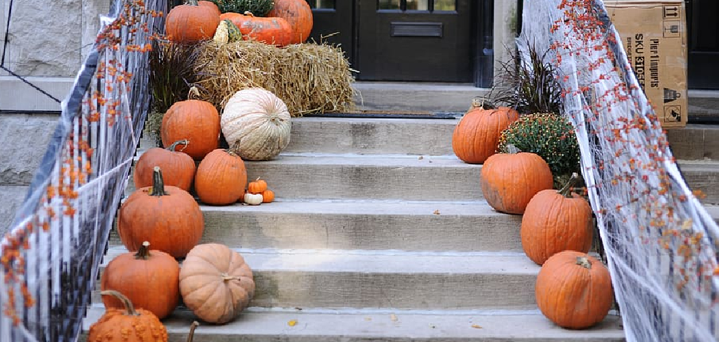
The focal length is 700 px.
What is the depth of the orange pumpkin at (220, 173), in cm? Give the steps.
Edge pixels: (220, 148), (220, 205)
Physical span ≈ 29.0 cm
Apparent span = 205 - 148 = 57 px
Depth = focal length · physical span / apparent span = 700 · 29.0 / 57 = 356.1 cm
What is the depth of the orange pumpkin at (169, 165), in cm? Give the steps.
Edge pixels: (134, 166), (195, 166)
Physical span ≈ 30.5 cm
Apparent span = 195 - 134 = 61 px
Depth = focal length · physical span / apparent span = 700 · 30.5 / 61 = 350.0 cm
